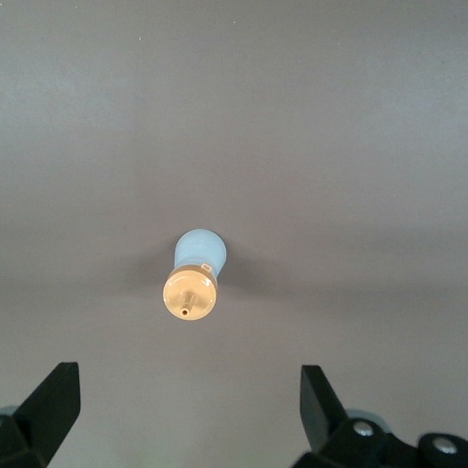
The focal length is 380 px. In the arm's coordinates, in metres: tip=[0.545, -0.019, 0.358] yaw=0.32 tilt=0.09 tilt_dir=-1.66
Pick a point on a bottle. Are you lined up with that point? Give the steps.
Bottle: at (194, 272)
Going straight down, the gripper lands at: (216, 227)
Error right in the image ~ -0.017 m
Error up in the image ~ -0.016 m
Image right, in the arm's axes = (cos(yaw), sin(yaw)) = (cos(0.32), sin(0.32)) = (0.949, 0.315)
Image up, in the arm's axes = (-sin(yaw), cos(yaw)) = (-0.315, 0.949)
Move = error right * image right + error up * image up = -0.017 * (0.949, 0.315) + (-0.016) * (-0.315, 0.949) = (-0.011, -0.021) m
New position = tip + move = (0.545, -0.019) + (-0.011, -0.021) = (0.534, -0.040) m
Length of the move = sqrt((-0.011)**2 + (-0.021)**2) = 0.024 m
Lined up (within 0.02 m)? 0.024 >= 0.02, so no
